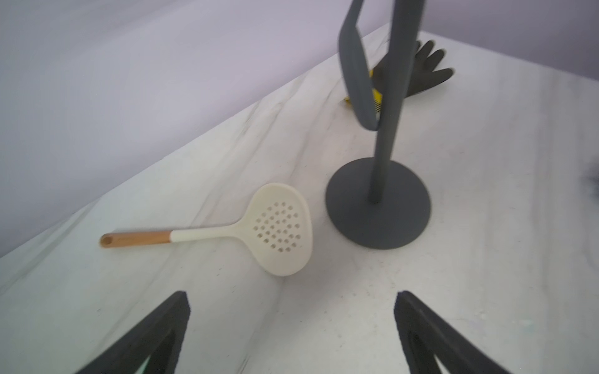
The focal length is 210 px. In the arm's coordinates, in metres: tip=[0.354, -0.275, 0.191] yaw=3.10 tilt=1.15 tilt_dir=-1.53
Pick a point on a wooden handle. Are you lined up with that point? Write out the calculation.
Wooden handle: pixel (115, 239)
Going straight down, the gripper lands at: (325, 336)
Error right in the picture ≈ -0.312 m
Error up in the picture ≈ 0.122 m
Picture right, in the arm's axes = (cos(yaw), sin(yaw)) = (cos(3.10), sin(3.10)) = (-0.999, 0.042)
Picture up, in the arm's axes = (-sin(yaw), cos(yaw)) = (-0.042, -0.999)
Move = error right × picture right + error up × picture up = -0.312 × (-0.999, 0.042) + 0.122 × (-0.042, -0.999) = (0.307, -0.135) m
New position = tip + move = (0.354, -0.275) + (0.307, -0.135) = (0.661, -0.410) m
Length of the move = √(0.307² + (-0.135)²) = 0.335 m
Lined up (within 0.02 m)? 0.335 ≥ 0.02, so no
